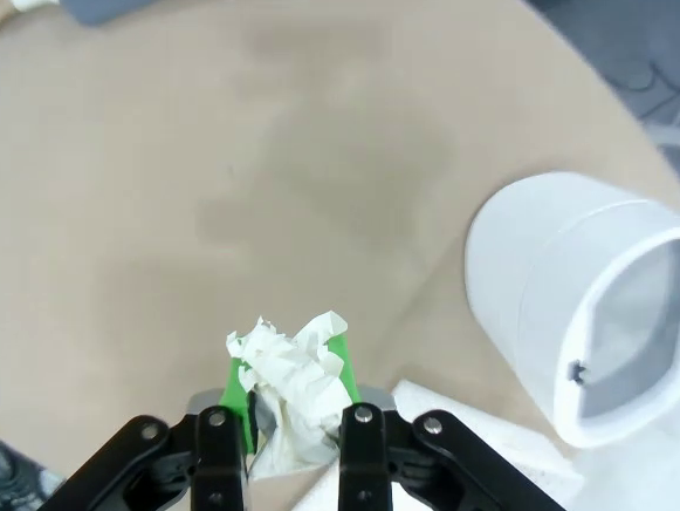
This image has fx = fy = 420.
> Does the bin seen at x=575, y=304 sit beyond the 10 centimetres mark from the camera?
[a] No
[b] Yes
[b]
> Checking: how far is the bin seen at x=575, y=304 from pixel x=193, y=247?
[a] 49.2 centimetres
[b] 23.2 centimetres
[b]
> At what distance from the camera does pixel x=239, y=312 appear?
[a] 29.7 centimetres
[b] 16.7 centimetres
[a]
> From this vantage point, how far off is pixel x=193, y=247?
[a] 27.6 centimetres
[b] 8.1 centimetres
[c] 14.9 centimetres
[a]
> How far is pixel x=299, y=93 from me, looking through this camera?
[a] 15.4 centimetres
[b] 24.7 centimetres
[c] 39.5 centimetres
[b]
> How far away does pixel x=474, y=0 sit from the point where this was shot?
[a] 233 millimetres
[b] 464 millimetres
[a]
